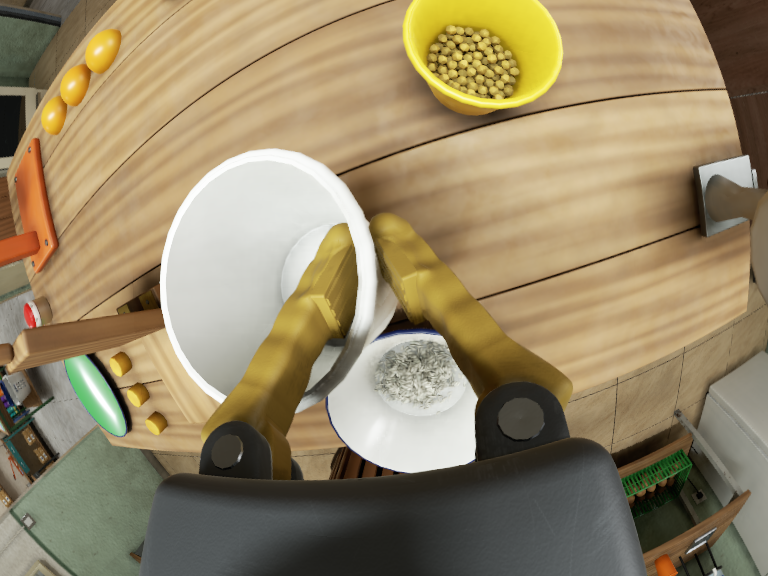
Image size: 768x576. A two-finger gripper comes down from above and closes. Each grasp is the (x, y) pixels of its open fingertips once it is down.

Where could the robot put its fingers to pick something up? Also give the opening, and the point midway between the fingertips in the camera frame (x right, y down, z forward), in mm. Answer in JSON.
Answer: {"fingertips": [[92, 76], [121, 27]], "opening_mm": 88, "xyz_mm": [-400, -339, 241]}

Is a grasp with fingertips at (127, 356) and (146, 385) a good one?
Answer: No

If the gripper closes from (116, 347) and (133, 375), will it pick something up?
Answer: Yes

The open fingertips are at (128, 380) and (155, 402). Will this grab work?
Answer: Yes

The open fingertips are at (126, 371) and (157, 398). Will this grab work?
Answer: No

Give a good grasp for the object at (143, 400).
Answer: [[132, 379], [151, 404]]

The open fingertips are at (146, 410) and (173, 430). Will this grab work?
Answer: Yes

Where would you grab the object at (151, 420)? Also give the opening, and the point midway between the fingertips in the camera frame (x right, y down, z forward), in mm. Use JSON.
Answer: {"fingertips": [[149, 408], [169, 431]], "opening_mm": 54, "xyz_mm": [-391, 230, 426]}

